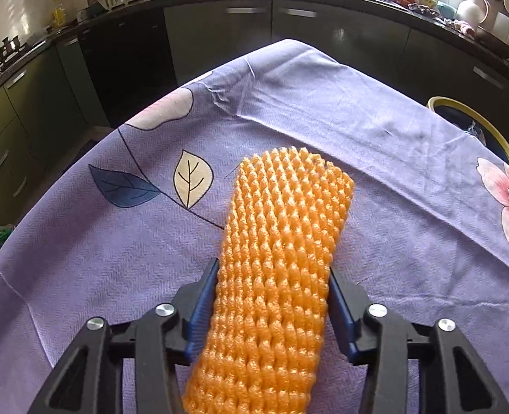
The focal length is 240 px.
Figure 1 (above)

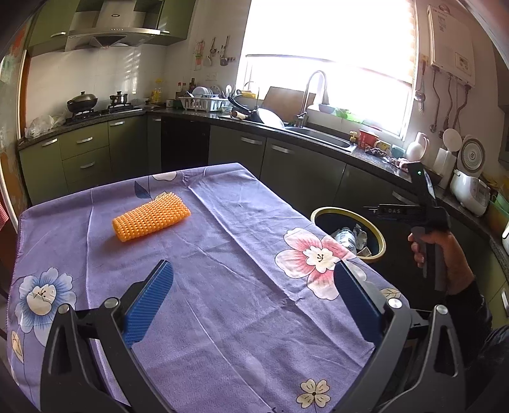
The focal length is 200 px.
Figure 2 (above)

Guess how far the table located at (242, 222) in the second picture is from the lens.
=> 37.4 centimetres
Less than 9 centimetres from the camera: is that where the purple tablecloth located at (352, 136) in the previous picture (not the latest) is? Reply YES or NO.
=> NO
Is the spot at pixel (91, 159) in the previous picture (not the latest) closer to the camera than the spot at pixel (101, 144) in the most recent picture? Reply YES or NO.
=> YES
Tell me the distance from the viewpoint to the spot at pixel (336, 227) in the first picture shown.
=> 11.2 centimetres
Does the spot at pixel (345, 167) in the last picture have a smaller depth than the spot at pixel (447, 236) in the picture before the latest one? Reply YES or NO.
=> NO
